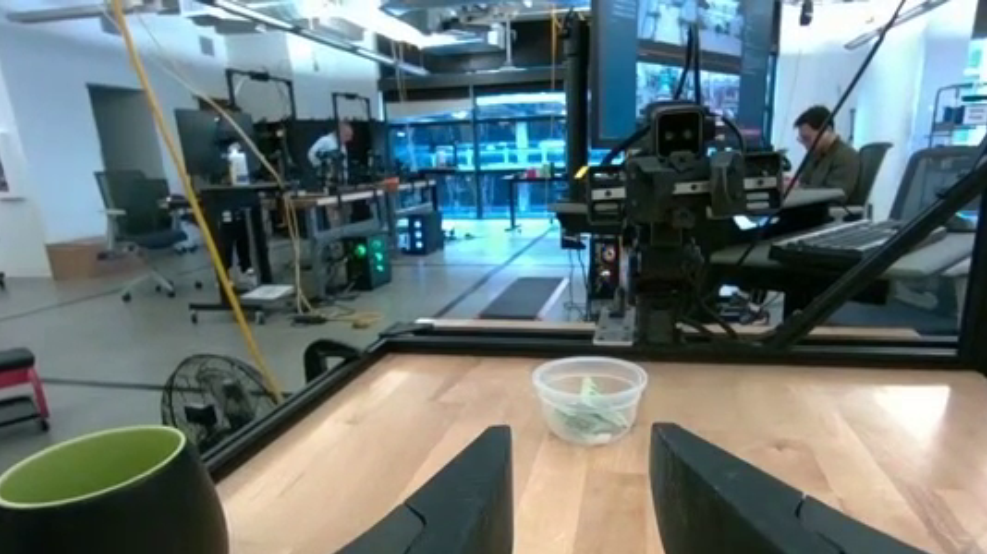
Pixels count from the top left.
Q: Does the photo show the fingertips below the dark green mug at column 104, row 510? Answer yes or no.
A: no
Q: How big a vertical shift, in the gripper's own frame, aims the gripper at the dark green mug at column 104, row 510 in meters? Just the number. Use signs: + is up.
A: -0.117
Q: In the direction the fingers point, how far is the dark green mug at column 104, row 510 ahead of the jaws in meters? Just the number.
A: 0.139
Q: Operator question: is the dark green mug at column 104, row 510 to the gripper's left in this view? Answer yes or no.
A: yes
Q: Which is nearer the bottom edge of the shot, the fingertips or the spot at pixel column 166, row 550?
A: the spot at pixel column 166, row 550
